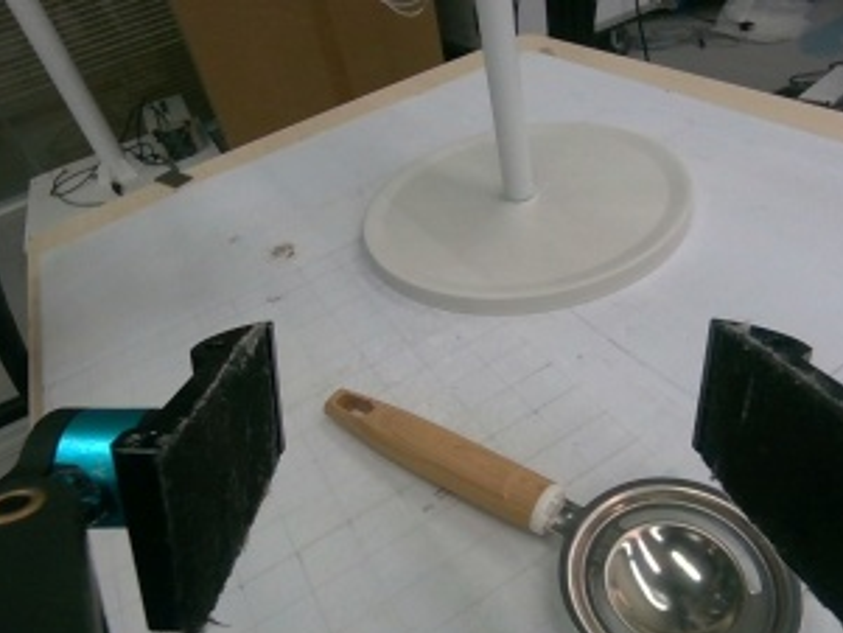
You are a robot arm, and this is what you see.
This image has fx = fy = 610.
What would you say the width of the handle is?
about 2.0 cm
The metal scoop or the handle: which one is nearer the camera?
the metal scoop
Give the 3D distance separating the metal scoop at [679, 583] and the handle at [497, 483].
about 6.8 cm
